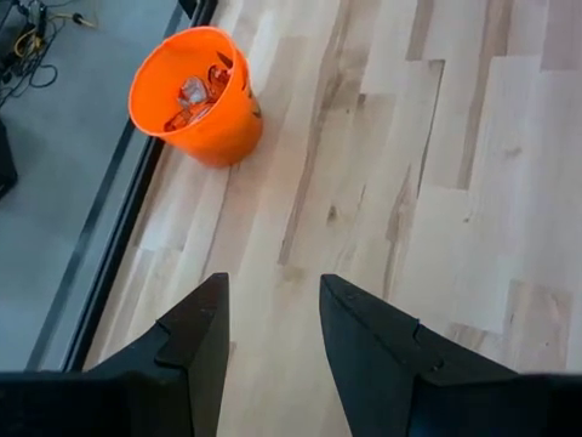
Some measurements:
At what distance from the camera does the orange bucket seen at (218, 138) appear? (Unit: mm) 459mm or so.
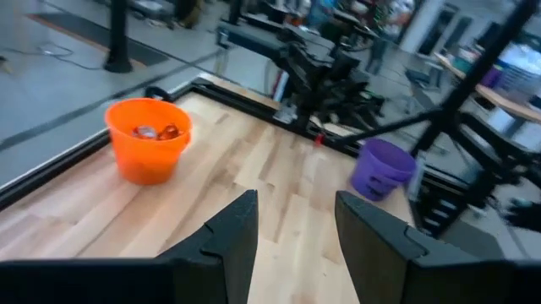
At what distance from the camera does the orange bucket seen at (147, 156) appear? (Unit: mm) 472mm or so.
